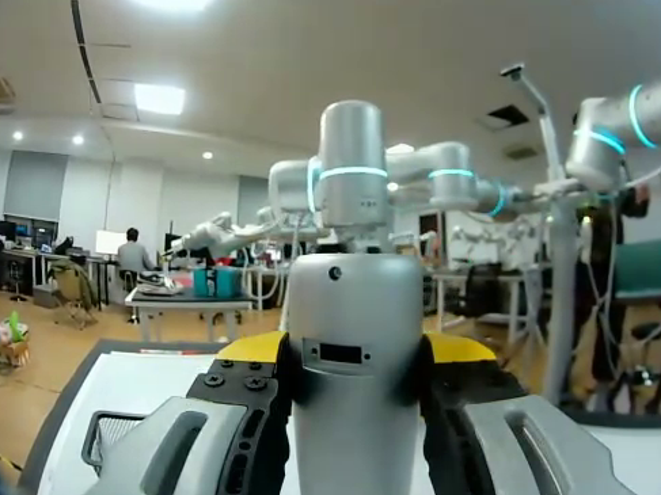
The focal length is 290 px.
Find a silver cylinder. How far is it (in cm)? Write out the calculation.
Pixel: (352, 187)
Edges: (321, 164), (384, 162)
Size in pixels = sqrt((384 - 321)^2 + (164 - 162)^2) = 63 px
Physical size ≈ 9.2 cm
Depth = focal length * physical size / size in pixels = 290 * 9.2 / 63 = 42.3 cm
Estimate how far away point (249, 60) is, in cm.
215.7
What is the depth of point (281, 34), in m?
1.885
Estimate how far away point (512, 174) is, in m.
4.762
